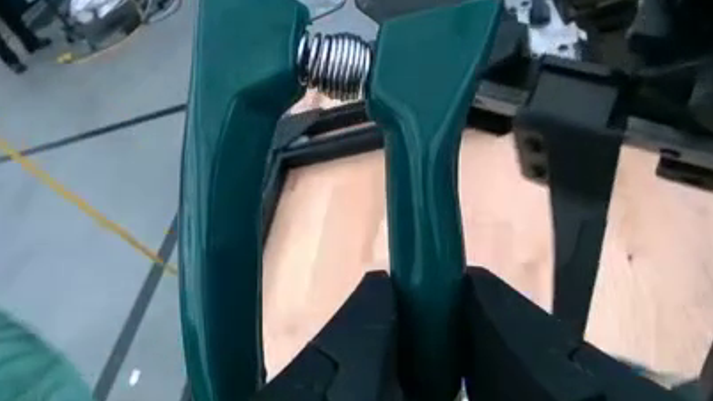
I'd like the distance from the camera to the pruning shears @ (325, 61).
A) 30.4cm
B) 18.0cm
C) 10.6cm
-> C
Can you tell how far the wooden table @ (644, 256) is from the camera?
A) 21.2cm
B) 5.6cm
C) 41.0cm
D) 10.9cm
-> C
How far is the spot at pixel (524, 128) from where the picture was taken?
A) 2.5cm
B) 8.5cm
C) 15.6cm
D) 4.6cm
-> C
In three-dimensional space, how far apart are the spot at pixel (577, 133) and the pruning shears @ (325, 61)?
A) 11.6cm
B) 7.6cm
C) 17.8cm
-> B
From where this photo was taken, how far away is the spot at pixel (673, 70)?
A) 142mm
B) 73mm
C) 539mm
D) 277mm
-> A
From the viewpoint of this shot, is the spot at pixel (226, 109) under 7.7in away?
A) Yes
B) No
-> A
